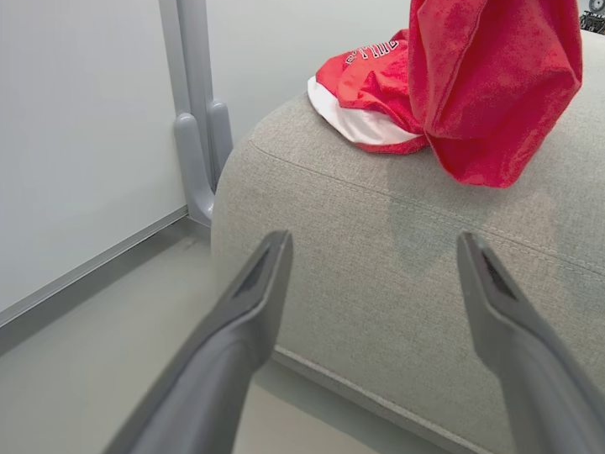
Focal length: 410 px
Operator: How far is the surface at (x=195, y=121) away from the red garment at (x=488, y=60)?
Robot: around 51.4 cm
Operator: Which is at a greater distance from the camera, the red garment at (x=488, y=60) or the surface at (x=201, y=110)?
Robot: the surface at (x=201, y=110)
Operator: Find how much deeper the surface at (x=210, y=138) is than the surface at (x=446, y=2) in this image.
Robot: around 50.2 cm
Operator: Which is further off, the surface at (x=325, y=236) or the surface at (x=119, y=268)?
Robot: the surface at (x=119, y=268)
Operator: Quick one: the surface at (x=195, y=121) nearer the lens than the surface at (x=301, y=138)?
Robot: no
Operator: how far is the surface at (x=325, y=236) from the surface at (x=446, y=2) in real life
Robot: around 19.9 cm
